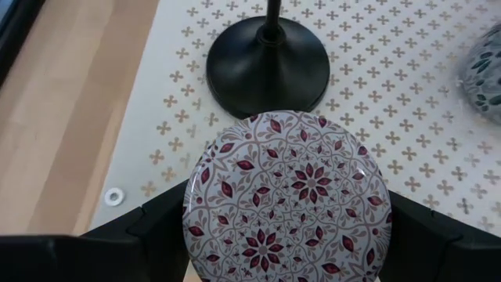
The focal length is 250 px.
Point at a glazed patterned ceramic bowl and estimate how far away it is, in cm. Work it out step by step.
Location: (287, 207)
Edges: (185, 196), (388, 196)
Span in pixels = 388 - 185 = 203 px
Real span: about 5.9 cm
Distance from the camera = focal length * real span / span in pixels = 250 * 5.9 / 203 = 7.3 cm
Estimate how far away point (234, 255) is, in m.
0.070
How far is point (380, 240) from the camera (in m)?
0.071
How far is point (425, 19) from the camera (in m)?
0.166
